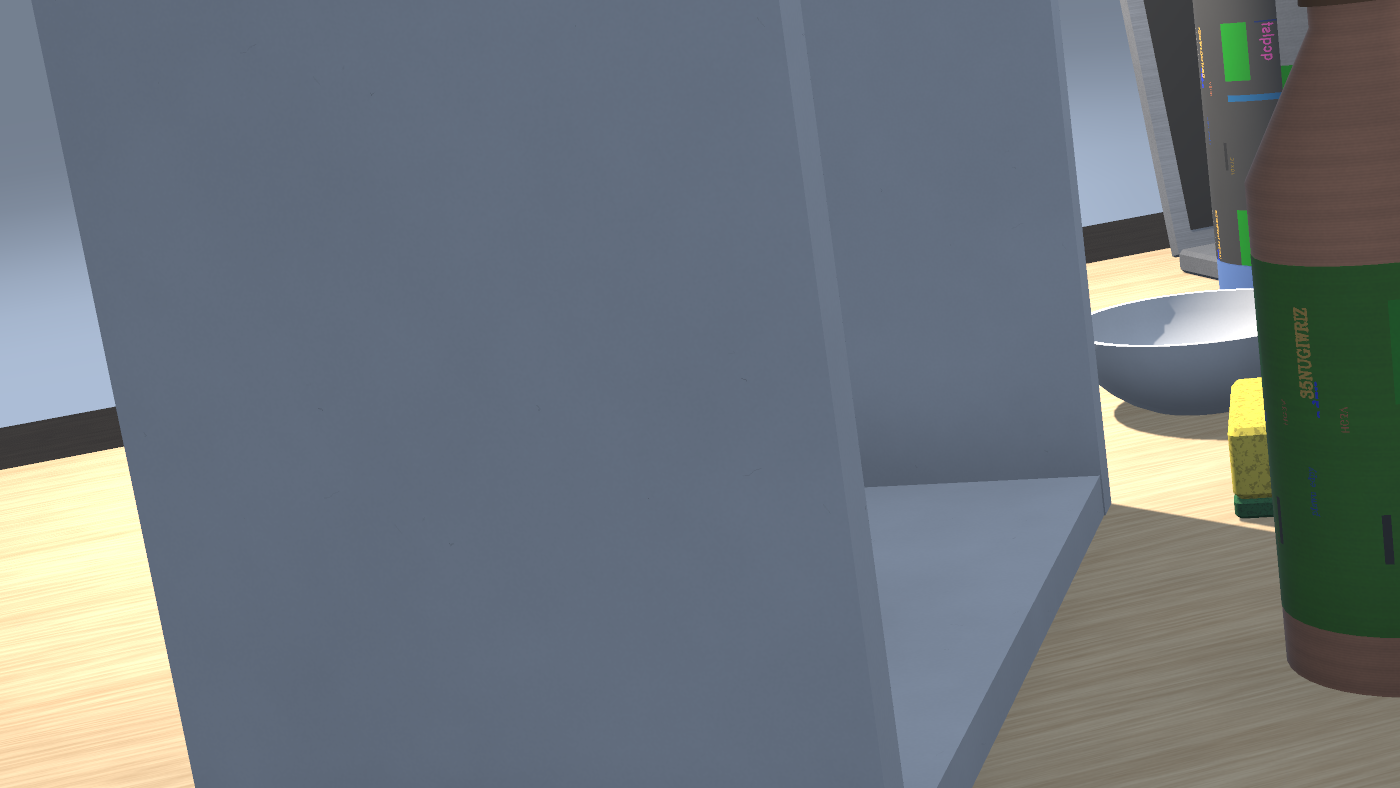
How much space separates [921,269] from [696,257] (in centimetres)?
28.7

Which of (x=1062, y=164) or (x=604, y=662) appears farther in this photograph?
(x=1062, y=164)

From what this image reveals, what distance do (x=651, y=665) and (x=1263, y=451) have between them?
28.7 centimetres

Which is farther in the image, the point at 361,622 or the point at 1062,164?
the point at 1062,164

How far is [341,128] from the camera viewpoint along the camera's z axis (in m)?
0.410

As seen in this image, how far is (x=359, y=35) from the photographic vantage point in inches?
15.91

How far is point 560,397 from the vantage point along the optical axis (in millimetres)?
409

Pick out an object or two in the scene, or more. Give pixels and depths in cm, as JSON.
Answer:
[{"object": "bowl", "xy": [1178, 366], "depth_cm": 74.6}]

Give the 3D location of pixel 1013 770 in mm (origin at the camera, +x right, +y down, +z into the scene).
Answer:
(73, 88, 484)

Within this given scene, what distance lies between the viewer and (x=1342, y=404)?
0.482m

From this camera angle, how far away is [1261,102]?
0.813 m

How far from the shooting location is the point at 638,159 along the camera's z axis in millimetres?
392

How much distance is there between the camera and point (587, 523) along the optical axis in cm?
41.4

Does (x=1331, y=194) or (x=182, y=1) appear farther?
(x=1331, y=194)

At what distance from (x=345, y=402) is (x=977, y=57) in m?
0.293

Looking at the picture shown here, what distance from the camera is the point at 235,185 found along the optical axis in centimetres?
42.1

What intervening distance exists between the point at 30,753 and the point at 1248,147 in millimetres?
509

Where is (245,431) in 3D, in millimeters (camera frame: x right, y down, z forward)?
(-95, 8, 435)
